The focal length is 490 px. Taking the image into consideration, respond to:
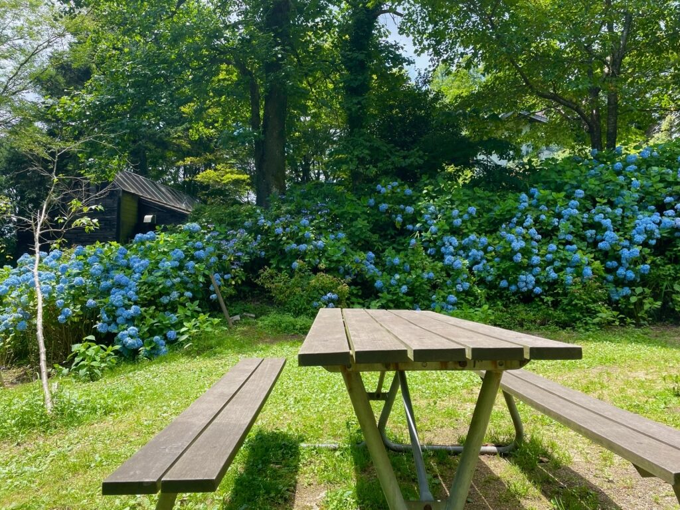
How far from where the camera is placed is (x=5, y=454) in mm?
3129

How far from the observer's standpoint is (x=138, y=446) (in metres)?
3.04

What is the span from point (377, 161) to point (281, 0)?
4.15 m

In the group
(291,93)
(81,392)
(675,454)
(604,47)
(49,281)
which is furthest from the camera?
(291,93)

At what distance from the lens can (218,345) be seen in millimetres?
6086

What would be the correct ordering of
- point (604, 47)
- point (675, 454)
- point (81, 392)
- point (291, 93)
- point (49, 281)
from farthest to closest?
1. point (291, 93)
2. point (604, 47)
3. point (49, 281)
4. point (81, 392)
5. point (675, 454)

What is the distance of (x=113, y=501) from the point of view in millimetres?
2404

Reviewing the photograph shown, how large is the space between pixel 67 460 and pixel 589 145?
12.5m

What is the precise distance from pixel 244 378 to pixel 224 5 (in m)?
11.0

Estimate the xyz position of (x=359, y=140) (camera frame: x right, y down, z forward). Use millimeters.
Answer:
(426, -2494, 10773)

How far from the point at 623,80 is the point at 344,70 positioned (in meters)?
5.96

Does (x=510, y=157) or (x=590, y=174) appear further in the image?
(x=510, y=157)

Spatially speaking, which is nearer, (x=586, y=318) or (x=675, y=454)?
(x=675, y=454)

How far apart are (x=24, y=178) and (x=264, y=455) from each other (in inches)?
846

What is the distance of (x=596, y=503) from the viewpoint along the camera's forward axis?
7.37 ft

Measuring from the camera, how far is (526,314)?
6977 mm

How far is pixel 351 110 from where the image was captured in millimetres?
11203

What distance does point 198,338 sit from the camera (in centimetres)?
622

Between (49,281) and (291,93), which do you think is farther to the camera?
(291,93)

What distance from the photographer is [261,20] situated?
36.2 ft

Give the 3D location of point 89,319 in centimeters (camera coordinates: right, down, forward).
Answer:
(-323, 83, 638)

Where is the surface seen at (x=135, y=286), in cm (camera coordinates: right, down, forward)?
(-267, 41, 646)

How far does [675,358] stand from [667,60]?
7.66 metres
